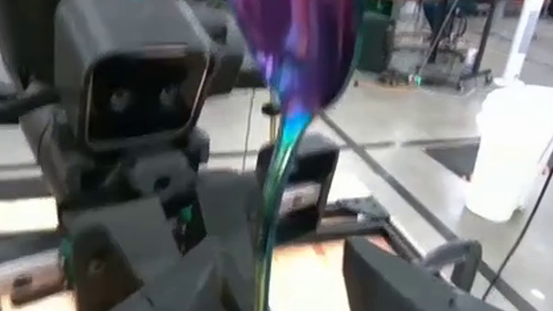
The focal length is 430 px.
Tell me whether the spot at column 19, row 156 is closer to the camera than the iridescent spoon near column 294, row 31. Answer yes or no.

no

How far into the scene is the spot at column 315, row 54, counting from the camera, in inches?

Estimated at 3 in.

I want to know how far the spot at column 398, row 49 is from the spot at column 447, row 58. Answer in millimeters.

527 mm

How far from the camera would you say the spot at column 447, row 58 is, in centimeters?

Looks like 470 cm.

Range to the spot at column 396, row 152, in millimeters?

That's 2921 mm.

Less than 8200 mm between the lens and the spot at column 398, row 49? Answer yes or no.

yes

